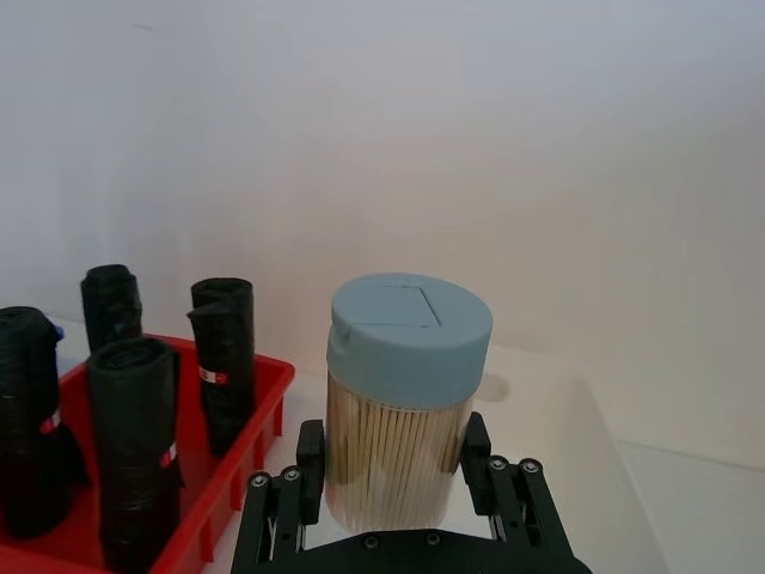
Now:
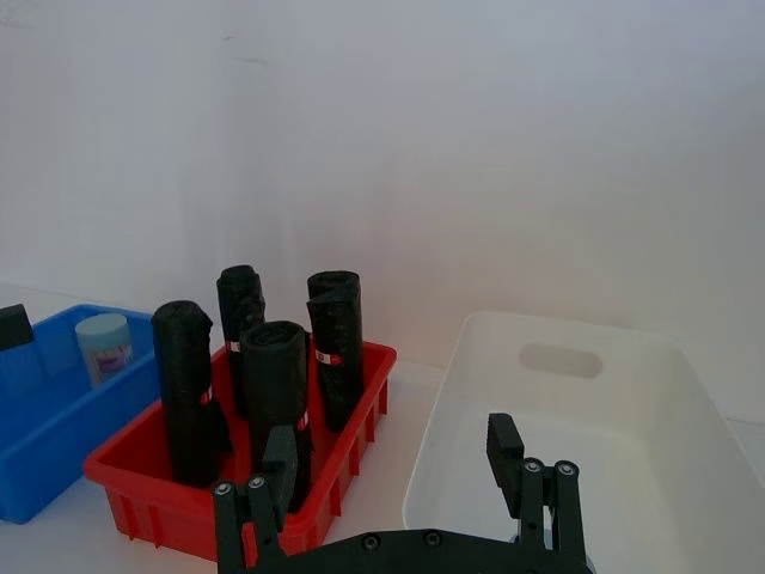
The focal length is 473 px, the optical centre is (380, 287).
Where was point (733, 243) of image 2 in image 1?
[637, 271]
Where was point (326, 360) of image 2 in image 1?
[211, 378]
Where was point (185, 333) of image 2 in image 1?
[20, 348]
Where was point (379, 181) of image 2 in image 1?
[287, 179]
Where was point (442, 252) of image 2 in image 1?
[352, 261]
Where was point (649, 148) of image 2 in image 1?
[565, 170]
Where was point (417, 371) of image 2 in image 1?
[321, 386]
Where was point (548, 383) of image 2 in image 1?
hidden
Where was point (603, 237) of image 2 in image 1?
[516, 256]
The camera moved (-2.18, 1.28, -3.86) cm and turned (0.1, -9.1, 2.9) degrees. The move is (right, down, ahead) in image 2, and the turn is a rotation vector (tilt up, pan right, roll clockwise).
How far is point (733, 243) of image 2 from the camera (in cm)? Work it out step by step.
Same point in image 1: (637, 271)
Lens distortion: small
Corrected for the turn = (637, 271) rotated by (-0.1, 9.1, -2.9) degrees = (743, 254)
Shift in y = 254 − 243 = 11 px
Pixels from centre = 254 − 287 = -33 px
Depth = (focal length × move down − pixels from centre × move ahead) / shift = (473 × 1.28 − (-33) × (-3.86)) / 11 = (605.44 − 127.38) / 11 = 478.06 / 11 = 43.5 cm
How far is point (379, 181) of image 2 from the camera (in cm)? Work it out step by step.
Same point in image 1: (287, 179)
Lens distortion: small
Corrected for the turn = (287, 179) rotated by (-0.1, 9.1, -2.9) degrees = (358, 185)
Shift in x = 358 − 379 = -21 px
Pixels from centre = 358 − 380 = -22 px
Depth = (focal length × move right − pixels from centre × move ahead) / shift = (473 × (-2.18) − (-22) × (-3.86)) / (-21) = (-1031.14 − 84.92) / (-21) = -1116.06 / (-21) = 53.1 cm
